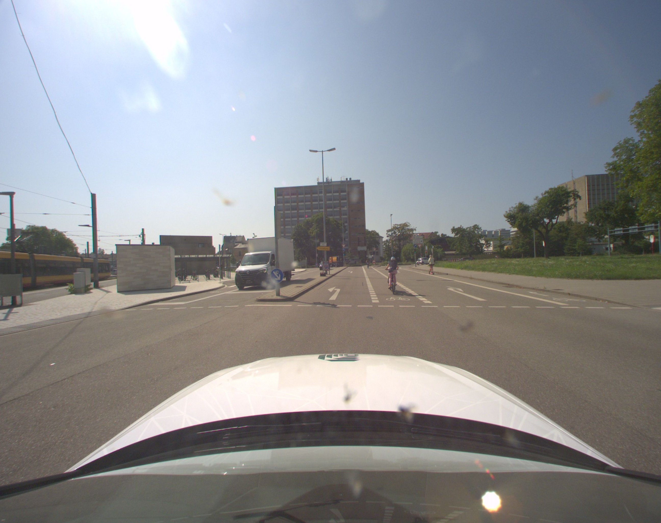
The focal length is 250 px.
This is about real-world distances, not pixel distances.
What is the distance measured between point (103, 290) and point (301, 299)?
1541 cm

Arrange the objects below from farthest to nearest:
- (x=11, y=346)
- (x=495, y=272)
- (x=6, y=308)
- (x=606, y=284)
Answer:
(x=495, y=272), (x=606, y=284), (x=6, y=308), (x=11, y=346)

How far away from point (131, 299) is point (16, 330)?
16.5 ft

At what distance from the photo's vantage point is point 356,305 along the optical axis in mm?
8352

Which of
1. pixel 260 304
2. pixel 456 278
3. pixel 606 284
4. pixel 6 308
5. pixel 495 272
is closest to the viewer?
pixel 260 304

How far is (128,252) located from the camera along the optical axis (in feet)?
49.8

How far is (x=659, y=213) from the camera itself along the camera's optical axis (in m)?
24.0

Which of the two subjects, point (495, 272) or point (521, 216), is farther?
point (521, 216)

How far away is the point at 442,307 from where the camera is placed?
307 inches

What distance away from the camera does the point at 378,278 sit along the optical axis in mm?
20665

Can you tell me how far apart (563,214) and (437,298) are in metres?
40.2

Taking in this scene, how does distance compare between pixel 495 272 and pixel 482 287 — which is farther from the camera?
pixel 495 272

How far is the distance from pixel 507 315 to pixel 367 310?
3.67m

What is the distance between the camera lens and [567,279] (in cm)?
1389

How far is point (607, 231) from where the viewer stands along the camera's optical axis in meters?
71.2

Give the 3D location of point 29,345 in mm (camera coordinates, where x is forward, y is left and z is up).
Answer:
(5130, 6329, -1747)

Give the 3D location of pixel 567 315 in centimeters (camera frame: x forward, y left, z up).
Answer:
(660, -620, -145)

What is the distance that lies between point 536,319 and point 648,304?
15.6ft

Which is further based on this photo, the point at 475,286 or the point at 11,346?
the point at 475,286

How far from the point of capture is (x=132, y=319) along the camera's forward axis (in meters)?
7.34

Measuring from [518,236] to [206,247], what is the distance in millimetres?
88510

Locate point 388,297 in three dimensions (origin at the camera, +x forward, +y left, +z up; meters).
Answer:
(9.99, -2.16, -1.47)

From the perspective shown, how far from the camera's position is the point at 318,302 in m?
9.01
